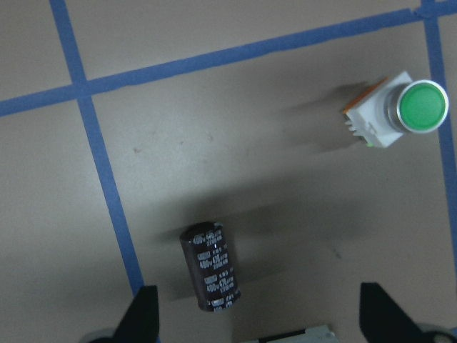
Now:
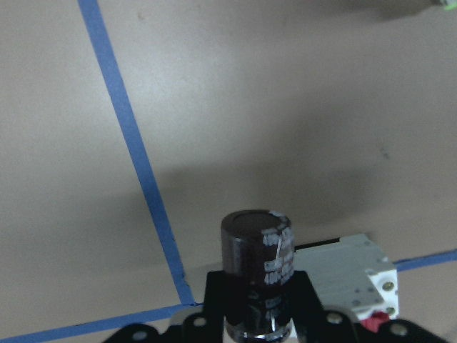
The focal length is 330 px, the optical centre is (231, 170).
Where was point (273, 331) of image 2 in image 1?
out of view
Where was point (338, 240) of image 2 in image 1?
[303, 331]
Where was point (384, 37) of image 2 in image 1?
[325, 163]
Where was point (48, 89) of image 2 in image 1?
[59, 204]
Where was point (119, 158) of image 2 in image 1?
[113, 259]
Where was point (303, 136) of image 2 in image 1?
[267, 239]
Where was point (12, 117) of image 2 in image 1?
[27, 226]
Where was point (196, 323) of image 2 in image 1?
on the gripper
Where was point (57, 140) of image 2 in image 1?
[62, 245]
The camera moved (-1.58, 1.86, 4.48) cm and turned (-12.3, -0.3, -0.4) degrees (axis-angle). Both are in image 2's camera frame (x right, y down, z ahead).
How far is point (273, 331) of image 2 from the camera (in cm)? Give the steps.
In image 1: out of view, so can't triangulate
Depth: about 13.5 cm
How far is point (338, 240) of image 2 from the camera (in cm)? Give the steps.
In image 1: (303, 331)
Lens distortion: small
With the camera's turn undone = (303, 331) rotated by (12.3, 0.3, 0.4) degrees = (299, 251)
Parallax in x = 299 - 338 = -39 px
Pixels from centre = 299 - 231 = 68 px
Depth = (focal length * move right - pixels from centre * move ahead) / parallax = (330 * (-1.58) - 68 * 4.48) / (-39) = (-521.4 - 304.64) / (-39) = -826.04 / (-39) = 21.2 cm
